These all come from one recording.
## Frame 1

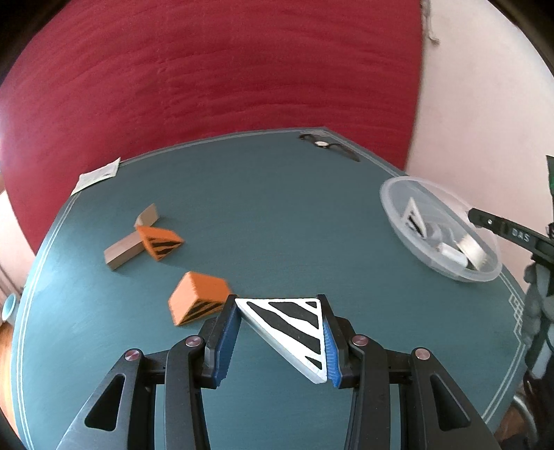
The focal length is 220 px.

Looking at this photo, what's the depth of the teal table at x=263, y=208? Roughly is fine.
Around 29 centimetres.

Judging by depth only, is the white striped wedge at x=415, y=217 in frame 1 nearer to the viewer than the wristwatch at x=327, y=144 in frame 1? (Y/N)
Y

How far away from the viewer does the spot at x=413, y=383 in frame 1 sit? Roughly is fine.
Its depth is about 5 centimetres.

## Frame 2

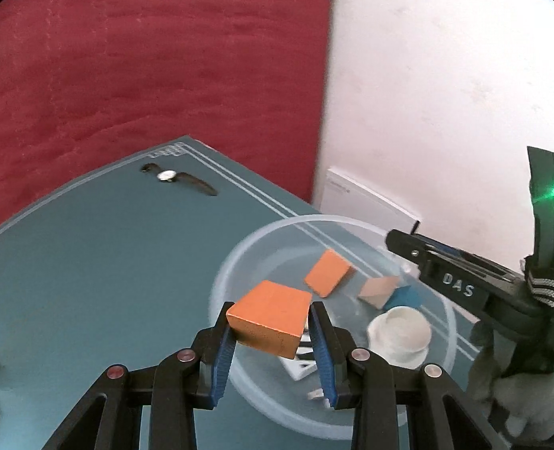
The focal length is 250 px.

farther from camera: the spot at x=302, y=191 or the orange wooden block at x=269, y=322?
My answer is the spot at x=302, y=191.

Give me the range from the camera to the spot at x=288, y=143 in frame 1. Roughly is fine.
Roughly 51 centimetres from the viewpoint.

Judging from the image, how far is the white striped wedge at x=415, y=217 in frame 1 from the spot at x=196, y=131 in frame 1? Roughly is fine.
Best guess: 56 centimetres.

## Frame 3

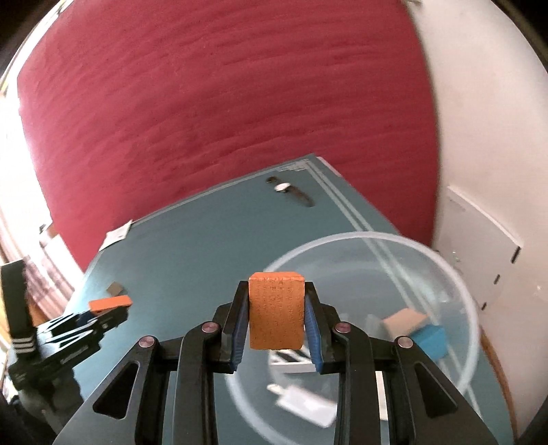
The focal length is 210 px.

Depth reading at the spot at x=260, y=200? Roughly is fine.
44 centimetres.

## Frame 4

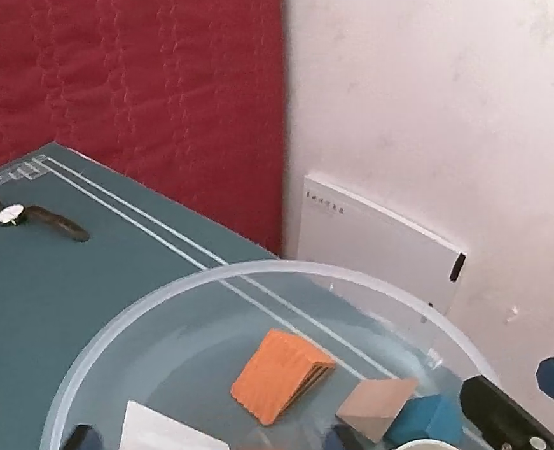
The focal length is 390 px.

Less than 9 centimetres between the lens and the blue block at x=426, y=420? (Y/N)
N

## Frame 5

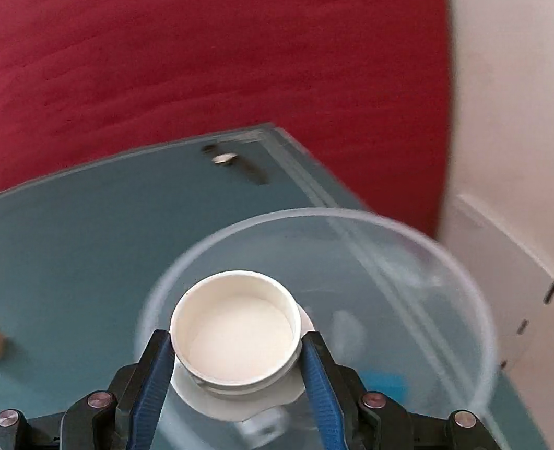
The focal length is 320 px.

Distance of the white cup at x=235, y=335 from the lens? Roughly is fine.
I'd estimate 12 centimetres.

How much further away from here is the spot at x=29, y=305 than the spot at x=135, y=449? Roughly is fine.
Approximately 18 centimetres.

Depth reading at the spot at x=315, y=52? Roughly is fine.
I'd say 61 centimetres.

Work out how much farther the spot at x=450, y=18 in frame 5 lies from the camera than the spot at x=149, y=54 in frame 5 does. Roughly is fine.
The spot at x=450, y=18 in frame 5 is farther by 11 centimetres.

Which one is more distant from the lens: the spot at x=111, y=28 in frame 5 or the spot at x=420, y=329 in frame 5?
The spot at x=111, y=28 in frame 5 is further away.

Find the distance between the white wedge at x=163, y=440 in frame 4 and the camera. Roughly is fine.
The camera is 13 centimetres from the white wedge at x=163, y=440 in frame 4.

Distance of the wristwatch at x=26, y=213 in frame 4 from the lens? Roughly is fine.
I'd say 32 centimetres.

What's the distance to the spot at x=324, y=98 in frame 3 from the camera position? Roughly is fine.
Its depth is about 50 centimetres.

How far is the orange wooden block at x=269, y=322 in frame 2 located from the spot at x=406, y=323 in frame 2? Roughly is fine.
Approximately 16 centimetres.

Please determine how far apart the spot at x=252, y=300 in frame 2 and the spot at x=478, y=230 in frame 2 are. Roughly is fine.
approx 77 centimetres

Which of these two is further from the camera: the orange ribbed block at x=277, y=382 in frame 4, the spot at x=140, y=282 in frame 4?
That's the spot at x=140, y=282 in frame 4.

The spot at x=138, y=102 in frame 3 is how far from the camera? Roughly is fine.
That's 44 centimetres.

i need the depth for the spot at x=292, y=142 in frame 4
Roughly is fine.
That's 93 centimetres.

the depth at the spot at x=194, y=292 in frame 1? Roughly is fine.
Its depth is about 15 centimetres.

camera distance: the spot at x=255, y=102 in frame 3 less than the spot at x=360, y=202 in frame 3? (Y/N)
N

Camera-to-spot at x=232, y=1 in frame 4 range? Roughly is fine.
That's 65 centimetres.

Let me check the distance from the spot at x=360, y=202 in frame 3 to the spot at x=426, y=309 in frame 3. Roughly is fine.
Somewhere around 22 centimetres.

